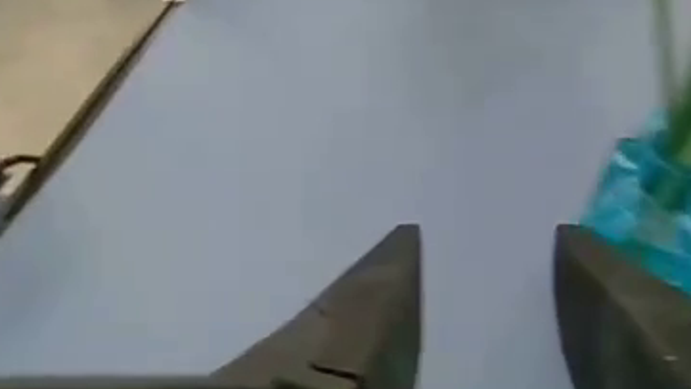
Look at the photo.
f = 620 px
Operator: Distance from the jaw tips to the blue vase along the approach axis in centimetres? Digits only.
Robot: 12.4
Operator: Does reaching the blue vase mean moving the hand left or right?
Robot: right
